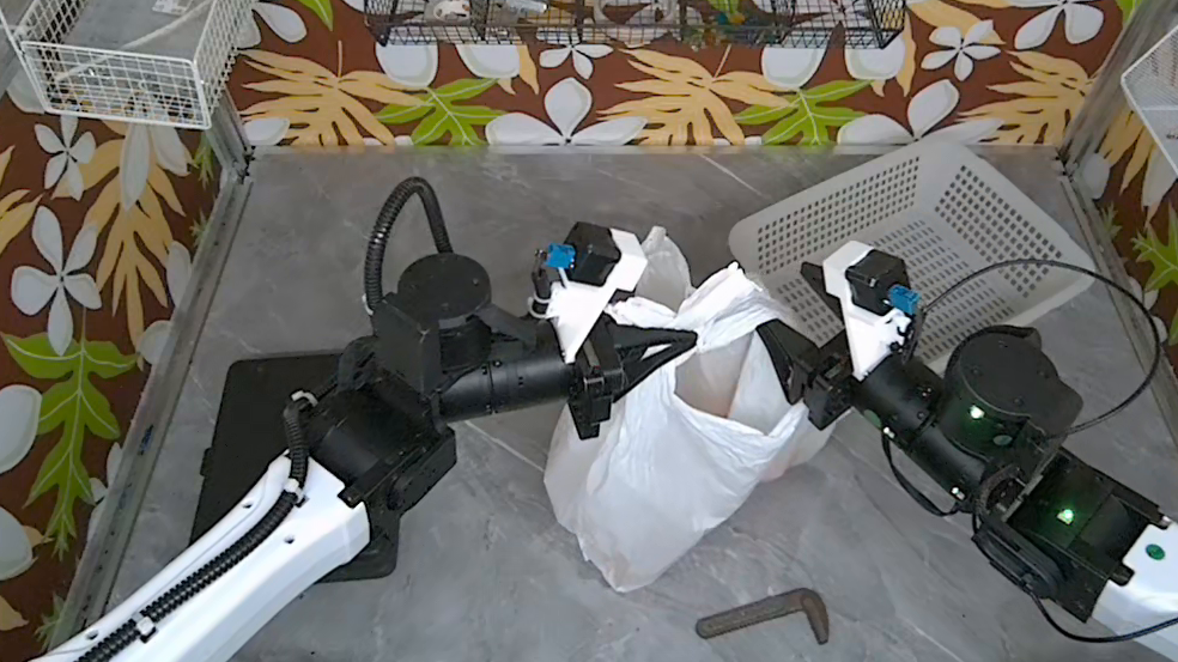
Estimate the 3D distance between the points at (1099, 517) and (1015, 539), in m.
0.051
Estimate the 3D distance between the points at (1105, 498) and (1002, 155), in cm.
81.0
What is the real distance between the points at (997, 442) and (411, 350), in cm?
35.2
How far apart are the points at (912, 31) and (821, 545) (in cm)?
64.2
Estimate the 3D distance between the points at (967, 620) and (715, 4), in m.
0.744
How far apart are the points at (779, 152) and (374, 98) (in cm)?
57.0
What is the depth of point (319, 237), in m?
1.135
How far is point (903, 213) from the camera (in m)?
1.142
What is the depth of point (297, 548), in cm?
48.3
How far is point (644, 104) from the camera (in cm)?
122.6
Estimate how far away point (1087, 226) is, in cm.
118.7
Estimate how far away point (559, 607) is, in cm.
85.2
